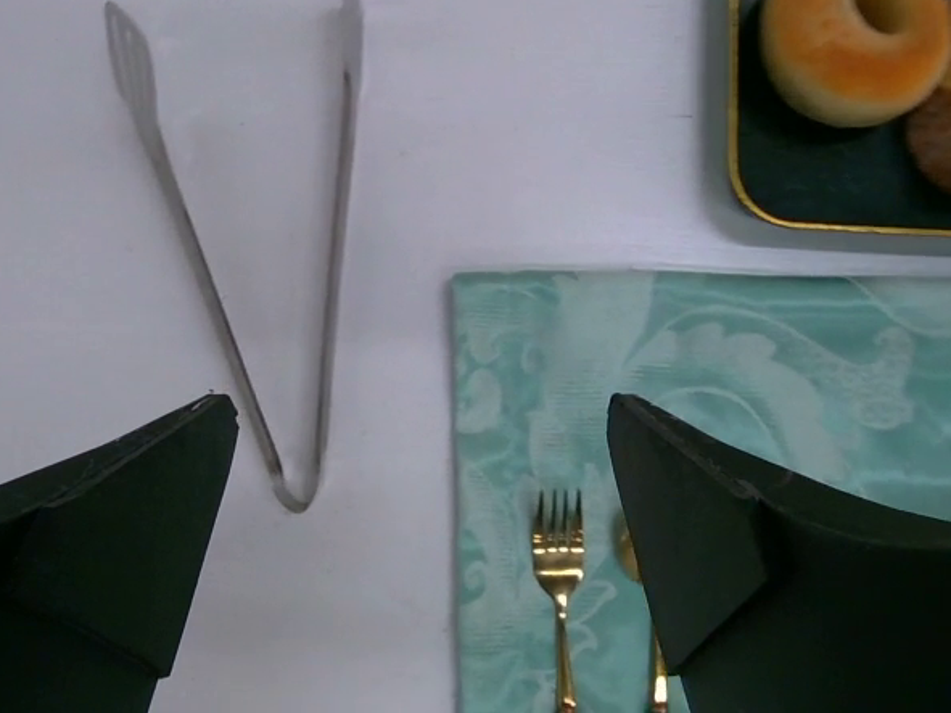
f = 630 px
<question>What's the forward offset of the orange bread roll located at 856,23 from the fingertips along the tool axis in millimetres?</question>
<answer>~214 mm</answer>
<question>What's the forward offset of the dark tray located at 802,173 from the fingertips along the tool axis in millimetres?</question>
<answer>~186 mm</answer>
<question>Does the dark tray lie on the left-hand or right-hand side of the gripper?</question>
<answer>right</answer>
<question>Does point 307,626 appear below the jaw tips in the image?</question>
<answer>yes</answer>
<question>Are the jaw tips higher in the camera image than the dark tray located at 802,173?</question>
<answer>no</answer>
